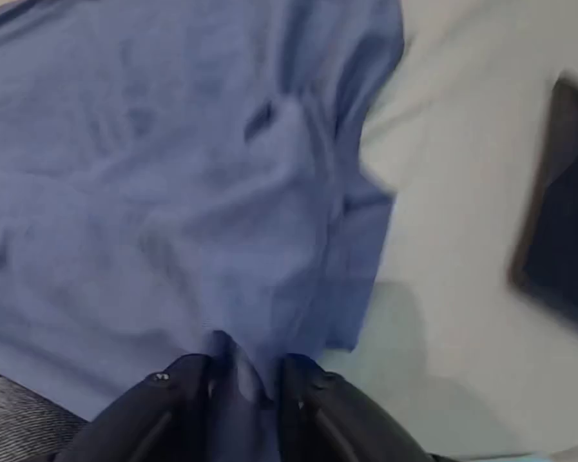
> Check whether the spot at pixel 292,2 lies at a greater depth than the spot at pixel 502,352.
yes
> Please tell me whether the spot at pixel 113,118 or the spot at pixel 374,214 is farther from the camera.
the spot at pixel 113,118
> distance from camera to the spot at pixel 418,386 in centimeters?
15 cm
